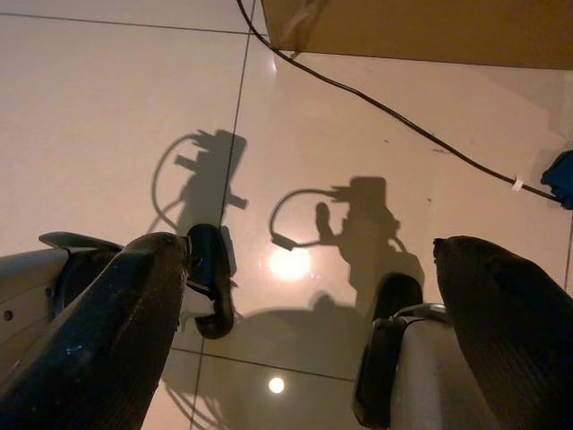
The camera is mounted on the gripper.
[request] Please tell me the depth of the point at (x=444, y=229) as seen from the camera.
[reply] About 59.0 centimetres.
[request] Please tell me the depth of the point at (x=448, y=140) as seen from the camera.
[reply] About 59.7 centimetres.
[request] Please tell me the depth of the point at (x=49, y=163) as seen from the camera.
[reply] About 64.8 centimetres.
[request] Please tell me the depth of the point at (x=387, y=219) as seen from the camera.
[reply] About 59.9 centimetres.
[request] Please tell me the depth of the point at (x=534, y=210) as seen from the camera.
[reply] About 58.1 centimetres.
